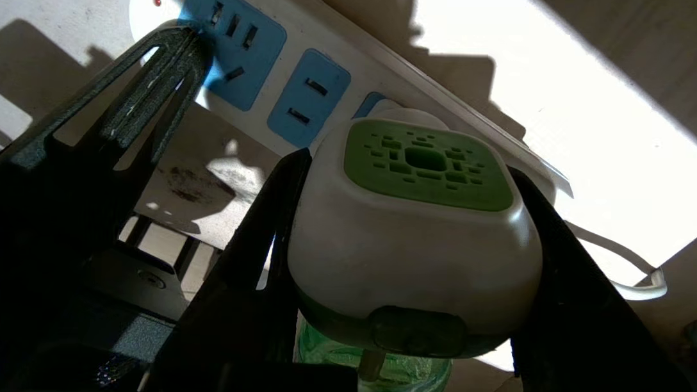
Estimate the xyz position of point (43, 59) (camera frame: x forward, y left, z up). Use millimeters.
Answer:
(176, 127, 57)

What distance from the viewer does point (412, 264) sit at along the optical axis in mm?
73

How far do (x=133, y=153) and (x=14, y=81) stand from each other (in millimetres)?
97

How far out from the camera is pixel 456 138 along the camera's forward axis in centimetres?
9.6

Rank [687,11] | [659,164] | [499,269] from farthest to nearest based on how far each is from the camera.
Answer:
[659,164]
[687,11]
[499,269]

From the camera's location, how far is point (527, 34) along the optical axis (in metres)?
0.167

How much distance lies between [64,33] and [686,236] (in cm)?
33.2

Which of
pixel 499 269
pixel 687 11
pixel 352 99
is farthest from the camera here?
pixel 687 11

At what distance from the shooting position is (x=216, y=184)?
209mm

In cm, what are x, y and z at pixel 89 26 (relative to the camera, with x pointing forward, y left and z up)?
(16.9, 10.4, 6.8)

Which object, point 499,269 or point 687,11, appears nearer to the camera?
point 499,269

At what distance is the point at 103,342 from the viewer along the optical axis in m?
0.130

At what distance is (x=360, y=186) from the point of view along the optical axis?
0.078m

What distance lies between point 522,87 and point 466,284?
0.452ft

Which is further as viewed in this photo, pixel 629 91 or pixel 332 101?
pixel 629 91

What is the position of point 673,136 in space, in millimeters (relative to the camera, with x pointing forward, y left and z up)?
(198, -164, 30)

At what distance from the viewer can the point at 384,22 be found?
16.4 centimetres

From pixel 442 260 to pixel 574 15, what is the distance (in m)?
0.148

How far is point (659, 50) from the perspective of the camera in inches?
6.90

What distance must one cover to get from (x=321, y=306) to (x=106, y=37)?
157 mm

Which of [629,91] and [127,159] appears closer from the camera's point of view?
[127,159]

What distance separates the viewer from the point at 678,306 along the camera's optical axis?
1349mm

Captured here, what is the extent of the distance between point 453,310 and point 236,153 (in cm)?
14.9
